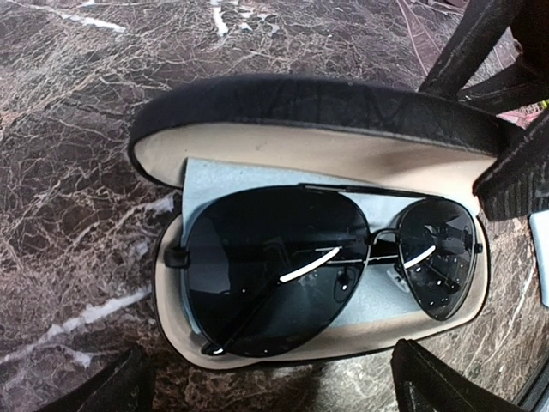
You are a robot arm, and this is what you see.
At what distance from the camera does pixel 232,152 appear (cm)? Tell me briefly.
Approximately 8.0 cm.
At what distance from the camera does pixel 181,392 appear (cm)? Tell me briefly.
Approximately 9.6 cm.
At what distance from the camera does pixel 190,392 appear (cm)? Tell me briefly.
Approximately 9.7 cm.
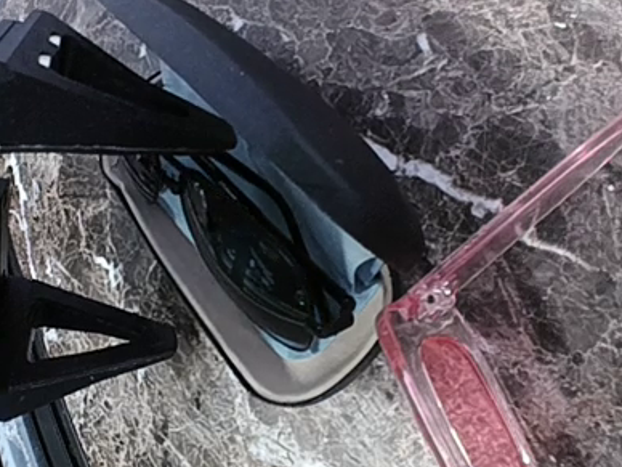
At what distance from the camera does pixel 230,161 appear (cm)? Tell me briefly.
Approximately 16.9 cm.
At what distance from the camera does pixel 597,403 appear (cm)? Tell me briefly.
Approximately 12.7 cm.
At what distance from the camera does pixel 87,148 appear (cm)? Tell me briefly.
Approximately 13.5 cm.
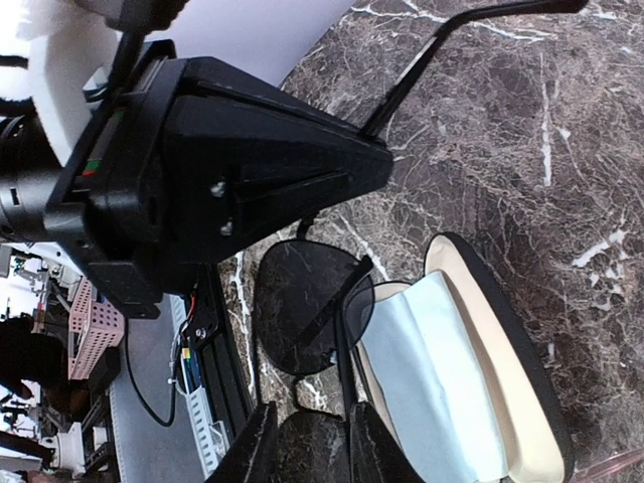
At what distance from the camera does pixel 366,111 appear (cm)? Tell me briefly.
Approximately 31.9 cm.
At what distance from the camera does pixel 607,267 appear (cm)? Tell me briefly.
Approximately 14.9 cm.
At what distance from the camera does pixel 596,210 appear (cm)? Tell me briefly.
Approximately 16.0 cm.
